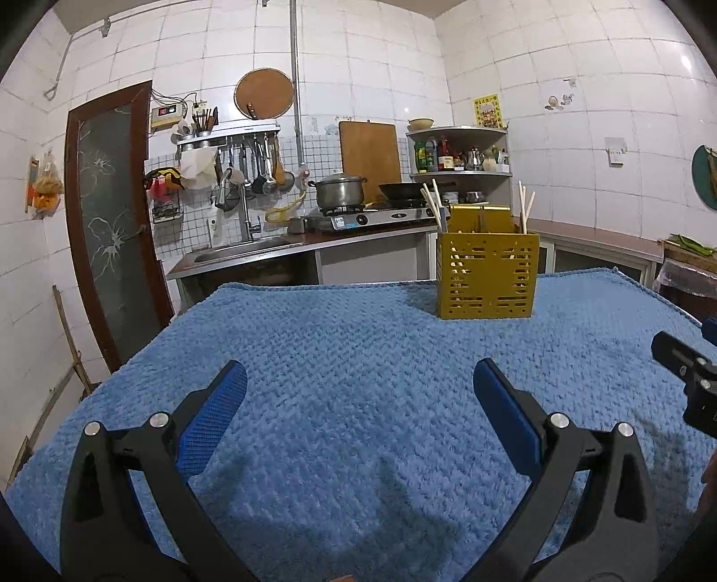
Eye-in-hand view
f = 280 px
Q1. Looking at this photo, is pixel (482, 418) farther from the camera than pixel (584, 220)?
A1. no

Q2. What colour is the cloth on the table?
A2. The cloth is blue.

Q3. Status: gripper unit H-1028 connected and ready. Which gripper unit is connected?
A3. Unit H-1028

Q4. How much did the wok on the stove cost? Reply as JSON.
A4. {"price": null, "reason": "The photo can't show what the wok cost."}

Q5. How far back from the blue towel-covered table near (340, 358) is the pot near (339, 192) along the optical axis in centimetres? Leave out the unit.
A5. 95.4

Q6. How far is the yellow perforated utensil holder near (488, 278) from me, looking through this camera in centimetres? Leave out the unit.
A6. 36.1

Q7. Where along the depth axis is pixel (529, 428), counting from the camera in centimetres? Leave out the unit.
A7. 6.3

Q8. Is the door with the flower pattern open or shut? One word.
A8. Shut

